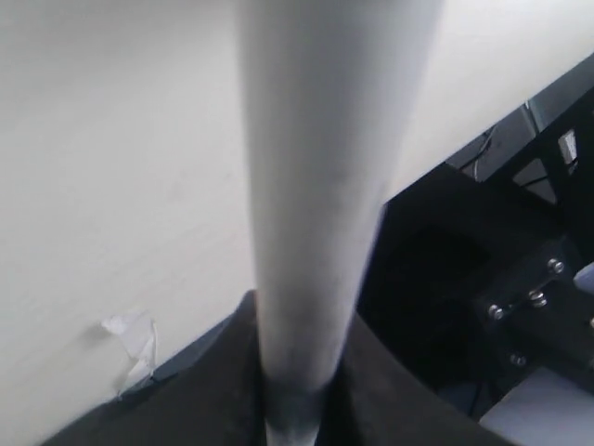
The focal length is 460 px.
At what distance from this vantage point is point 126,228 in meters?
0.235

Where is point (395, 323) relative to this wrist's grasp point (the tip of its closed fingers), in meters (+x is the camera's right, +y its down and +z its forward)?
(0.080, 0.067, 0.253)

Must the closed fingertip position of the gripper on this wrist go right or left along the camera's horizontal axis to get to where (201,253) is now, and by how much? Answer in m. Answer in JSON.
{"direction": "left", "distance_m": 0.052}

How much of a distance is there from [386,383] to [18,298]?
212 mm

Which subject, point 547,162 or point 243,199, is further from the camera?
point 547,162

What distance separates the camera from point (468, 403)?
1.293ft

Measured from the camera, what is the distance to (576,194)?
437 millimetres

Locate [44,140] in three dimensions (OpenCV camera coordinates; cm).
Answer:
(-11.9, -2.9, 21.8)

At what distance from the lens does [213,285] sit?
0.253 metres

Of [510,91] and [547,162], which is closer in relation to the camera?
[510,91]

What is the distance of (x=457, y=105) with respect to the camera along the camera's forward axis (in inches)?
11.14

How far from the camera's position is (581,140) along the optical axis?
42.2 cm

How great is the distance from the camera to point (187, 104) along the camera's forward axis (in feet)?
0.771

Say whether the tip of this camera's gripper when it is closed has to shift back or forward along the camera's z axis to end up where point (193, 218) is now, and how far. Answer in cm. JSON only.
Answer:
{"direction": "forward", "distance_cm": 12.5}

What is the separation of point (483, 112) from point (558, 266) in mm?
105

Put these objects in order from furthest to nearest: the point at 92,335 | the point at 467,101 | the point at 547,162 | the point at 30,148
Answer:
the point at 547,162 → the point at 467,101 → the point at 92,335 → the point at 30,148

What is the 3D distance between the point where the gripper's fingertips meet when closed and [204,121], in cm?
14.9

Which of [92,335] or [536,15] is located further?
[536,15]

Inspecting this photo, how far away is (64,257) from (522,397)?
275mm

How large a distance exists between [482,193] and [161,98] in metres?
0.380

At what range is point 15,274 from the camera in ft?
0.731

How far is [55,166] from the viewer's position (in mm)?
221

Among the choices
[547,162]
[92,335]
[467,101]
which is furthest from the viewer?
[547,162]

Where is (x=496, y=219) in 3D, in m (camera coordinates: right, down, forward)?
(0.201, 0.018, 0.460)

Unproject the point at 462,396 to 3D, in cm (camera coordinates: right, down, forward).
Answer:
(14.1, 16.4, 38.9)

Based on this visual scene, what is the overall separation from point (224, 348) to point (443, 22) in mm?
242

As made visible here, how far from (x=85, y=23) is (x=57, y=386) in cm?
18.1
